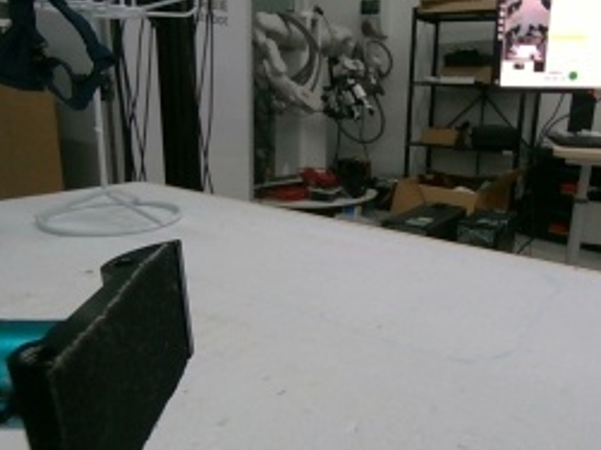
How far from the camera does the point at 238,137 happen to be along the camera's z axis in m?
2.550

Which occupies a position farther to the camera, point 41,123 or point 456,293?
point 41,123

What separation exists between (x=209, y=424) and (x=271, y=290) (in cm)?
15.1

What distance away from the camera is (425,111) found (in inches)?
132.79

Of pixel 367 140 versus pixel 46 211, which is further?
pixel 367 140

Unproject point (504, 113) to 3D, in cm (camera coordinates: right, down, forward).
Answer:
(122.1, -66.8, 303.2)

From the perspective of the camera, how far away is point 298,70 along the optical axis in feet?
9.877

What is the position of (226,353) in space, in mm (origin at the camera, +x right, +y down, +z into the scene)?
(-39, 69, 282)

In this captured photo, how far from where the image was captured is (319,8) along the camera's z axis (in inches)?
126.27

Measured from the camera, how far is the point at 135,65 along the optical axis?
1633mm

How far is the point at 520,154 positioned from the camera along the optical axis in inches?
114.36

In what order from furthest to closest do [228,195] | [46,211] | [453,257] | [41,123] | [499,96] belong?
1. [499,96]
2. [228,195]
3. [41,123]
4. [46,211]
5. [453,257]

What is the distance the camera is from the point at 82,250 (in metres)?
0.461

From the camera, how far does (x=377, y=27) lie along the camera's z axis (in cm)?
327.5

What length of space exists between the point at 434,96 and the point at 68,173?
2.159m

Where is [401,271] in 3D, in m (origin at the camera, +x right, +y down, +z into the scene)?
(0.080, 0.037, 0.405)

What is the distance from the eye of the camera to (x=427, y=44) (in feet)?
10.579

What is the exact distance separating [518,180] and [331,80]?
1.228 meters

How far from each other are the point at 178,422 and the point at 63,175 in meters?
2.361

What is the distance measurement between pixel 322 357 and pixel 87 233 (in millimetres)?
310

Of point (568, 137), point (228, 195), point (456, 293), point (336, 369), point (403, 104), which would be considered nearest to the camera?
point (336, 369)

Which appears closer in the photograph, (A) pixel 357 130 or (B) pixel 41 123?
(B) pixel 41 123

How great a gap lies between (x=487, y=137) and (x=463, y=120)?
13.78 inches
